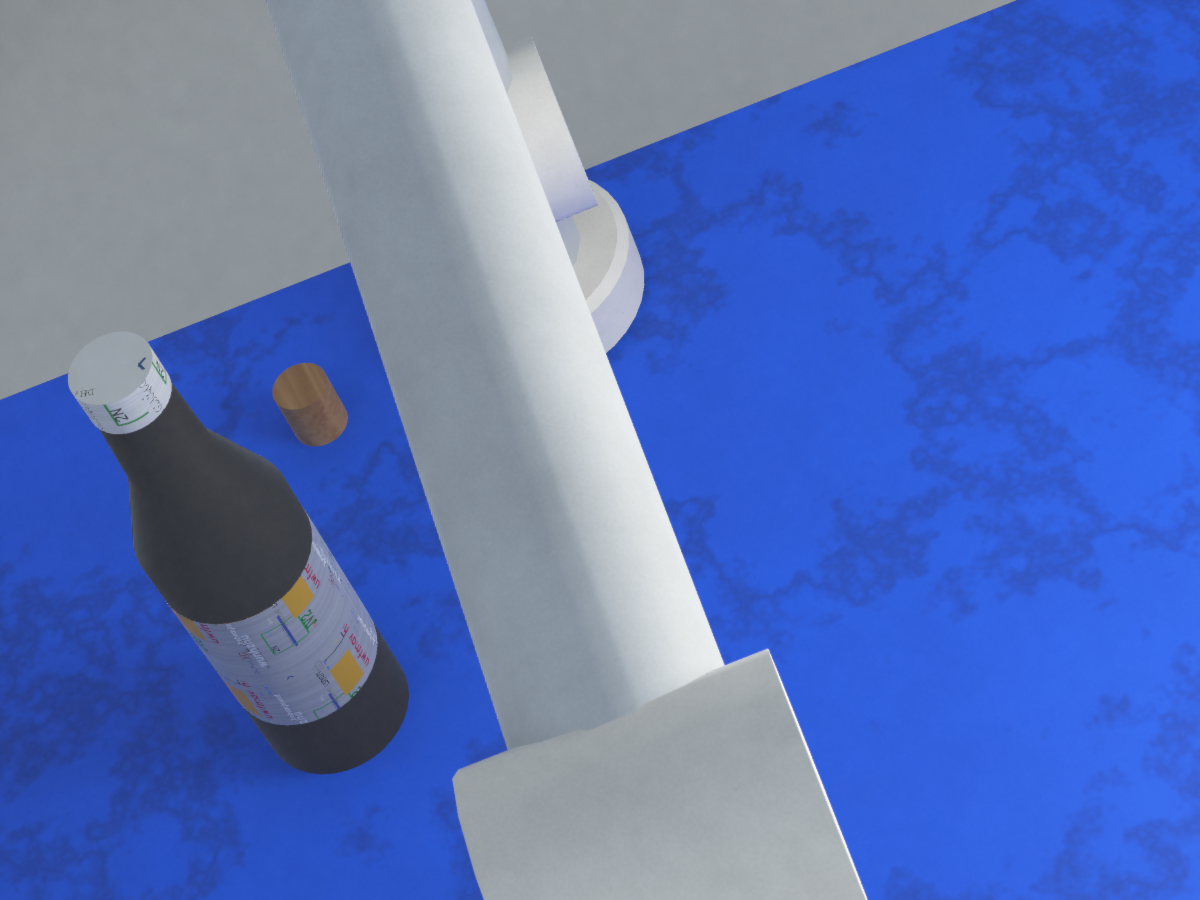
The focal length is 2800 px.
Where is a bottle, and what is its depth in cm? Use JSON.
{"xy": [243, 568], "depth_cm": 98.1}
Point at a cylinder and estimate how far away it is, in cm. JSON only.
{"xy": [310, 404], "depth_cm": 116.6}
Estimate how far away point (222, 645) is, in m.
1.016
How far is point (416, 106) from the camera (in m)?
0.751
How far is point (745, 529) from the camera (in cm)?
110.8
